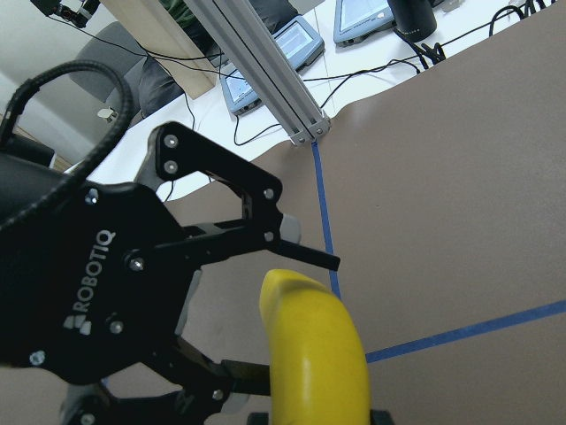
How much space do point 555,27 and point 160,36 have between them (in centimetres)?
99.3

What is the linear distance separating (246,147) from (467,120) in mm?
566

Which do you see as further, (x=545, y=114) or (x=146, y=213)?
(x=545, y=114)

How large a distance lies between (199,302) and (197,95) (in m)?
0.883

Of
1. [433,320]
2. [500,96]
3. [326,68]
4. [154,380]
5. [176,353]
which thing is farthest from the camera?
[326,68]

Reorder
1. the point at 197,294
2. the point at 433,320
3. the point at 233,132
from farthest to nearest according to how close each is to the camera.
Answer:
the point at 233,132 → the point at 197,294 → the point at 433,320

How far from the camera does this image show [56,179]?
146 mm

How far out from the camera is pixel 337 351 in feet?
0.509

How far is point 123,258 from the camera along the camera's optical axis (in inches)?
6.21

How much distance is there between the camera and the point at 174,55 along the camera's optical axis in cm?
122.0

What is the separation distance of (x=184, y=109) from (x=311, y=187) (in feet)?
2.800

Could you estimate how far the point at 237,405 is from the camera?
18.7cm

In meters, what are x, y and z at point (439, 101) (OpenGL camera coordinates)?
(0.216, 0.152, -0.566)

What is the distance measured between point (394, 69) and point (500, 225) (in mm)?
512

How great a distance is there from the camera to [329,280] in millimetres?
499

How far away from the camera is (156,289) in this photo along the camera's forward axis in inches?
6.49

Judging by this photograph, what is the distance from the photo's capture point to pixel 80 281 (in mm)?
152

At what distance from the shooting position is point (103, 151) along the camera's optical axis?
13.5cm

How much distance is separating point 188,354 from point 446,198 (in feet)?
1.256

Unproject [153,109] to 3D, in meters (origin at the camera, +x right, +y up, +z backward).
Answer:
(-0.477, 0.373, -1.498)

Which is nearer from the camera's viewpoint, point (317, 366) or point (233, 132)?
point (317, 366)

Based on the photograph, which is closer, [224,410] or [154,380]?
[224,410]

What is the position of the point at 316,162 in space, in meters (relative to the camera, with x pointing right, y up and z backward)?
(0.051, 0.076, -0.635)
